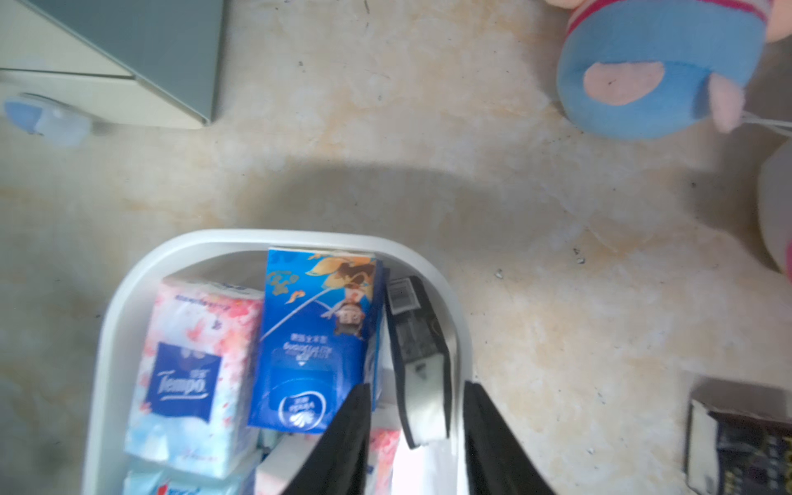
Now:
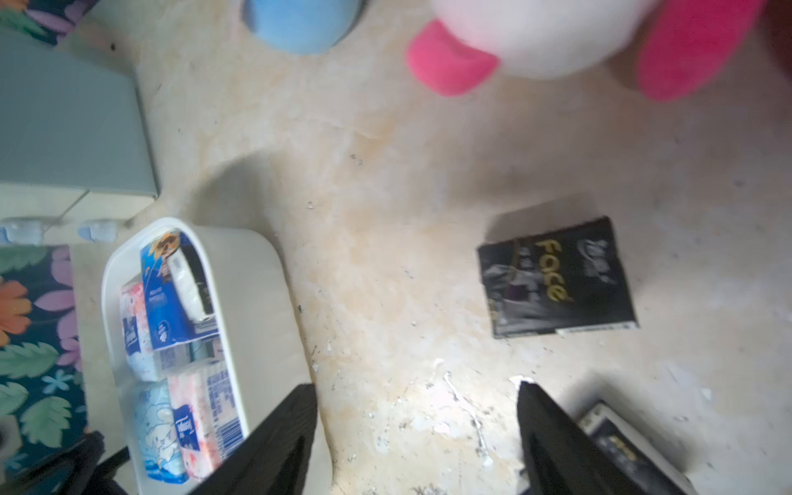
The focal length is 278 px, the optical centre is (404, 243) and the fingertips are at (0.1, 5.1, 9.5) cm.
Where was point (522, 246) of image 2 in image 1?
[770, 435]
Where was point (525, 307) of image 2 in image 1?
[762, 490]
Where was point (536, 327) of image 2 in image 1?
out of view
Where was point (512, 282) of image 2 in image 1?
[753, 463]
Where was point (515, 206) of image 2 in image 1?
[722, 376]
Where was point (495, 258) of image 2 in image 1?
[744, 435]
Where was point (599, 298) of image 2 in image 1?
out of view
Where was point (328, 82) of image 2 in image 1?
[571, 160]
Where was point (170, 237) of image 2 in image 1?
[368, 266]
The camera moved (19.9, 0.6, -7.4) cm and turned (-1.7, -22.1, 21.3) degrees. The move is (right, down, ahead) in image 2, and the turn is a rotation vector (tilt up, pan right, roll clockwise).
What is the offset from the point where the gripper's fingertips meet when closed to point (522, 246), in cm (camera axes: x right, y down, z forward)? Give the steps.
In image 1: (770, 435)
Lens distortion: small
Without the rotation = (770, 435) rotated by (1.7, 22.1, -21.3) degrees = (1594, 302)
Disparity in x = 1594 - 522 = 1072 px
Pixels from centre = 1594 - 404 = 1190 px
Depth = (focal length * move right - pixels from centre * move ahead) / disparity = (278 * 19.9 - 1190 * (-7.4)) / 1072 = (5532.2 - (-8806)) / 1072 = 14338.2 / 1072 = 13.4 cm
Right of the camera = (x - centre x) * depth / focal length = (522 - 404) * 13.4 / 278 = 5.7 cm
Down from the camera = (y - centre y) * depth / focal length = (246 - 243) * 13.4 / 278 = 0.1 cm
Offset = (right, down, depth) - fingertips = (5.7, 0.1, 13.4) - (0.1, 5.1, 9.5) = (5.6, -5.0, 3.9) cm
Between the fingers? no
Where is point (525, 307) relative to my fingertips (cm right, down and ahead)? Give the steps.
In image 1: (762, 490)
Lens distortion: small
Without the rotation = (762, 490) rotated by (1.7, 22.1, -21.3) degrees = (1618, 434)
Disparity in x = 1618 - 525 = 1093 px
Pixels from centre = 1618 - 404 = 1214 px
Depth = (focal length * move right - pixels from centre * move ahead) / disparity = (278 * 19.9 - 1214 * (-7.4)) / 1093 = (5532.2 - (-8983.6)) / 1093 = 14515.8 / 1093 = 13.3 cm
Right of the camera ≈ 5.8 cm
Down from the camera ≈ 2.9 cm
Offset = (right, down, depth) - fingertips = (5.8, 2.9, 13.3) - (0.1, 5.1, 9.5) = (5.7, -2.2, 3.8) cm
Between the fingers? no
